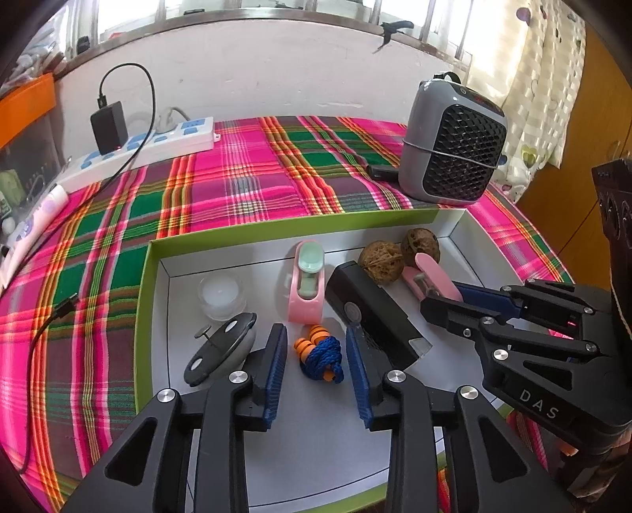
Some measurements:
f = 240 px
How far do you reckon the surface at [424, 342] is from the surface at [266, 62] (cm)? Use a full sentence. A string stretched from the surface at [424, 342] to the surface at [266, 62] would measure 48.8 cm.
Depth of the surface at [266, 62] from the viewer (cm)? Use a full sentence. Measured from the camera, the surface at [266, 62] is 32.1 cm away.
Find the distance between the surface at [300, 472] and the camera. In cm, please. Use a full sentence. Looking through the camera, the surface at [300, 472] is about 8.5 cm away.
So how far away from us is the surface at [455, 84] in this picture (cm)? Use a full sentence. The surface at [455, 84] is at a depth of 14.3 cm.
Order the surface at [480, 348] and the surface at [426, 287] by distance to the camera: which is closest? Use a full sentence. In this photo, of the surface at [480, 348] and the surface at [426, 287], the one closer to the camera is the surface at [480, 348].
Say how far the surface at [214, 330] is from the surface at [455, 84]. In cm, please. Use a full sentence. Going straight from the surface at [214, 330] to the surface at [455, 84] covers 26.9 cm.
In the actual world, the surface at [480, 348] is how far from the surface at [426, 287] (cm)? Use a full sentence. The segment joining the surface at [480, 348] and the surface at [426, 287] has a length of 5.8 cm.
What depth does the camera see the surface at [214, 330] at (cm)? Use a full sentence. In camera coordinates, the surface at [214, 330] has a depth of 12.6 cm.
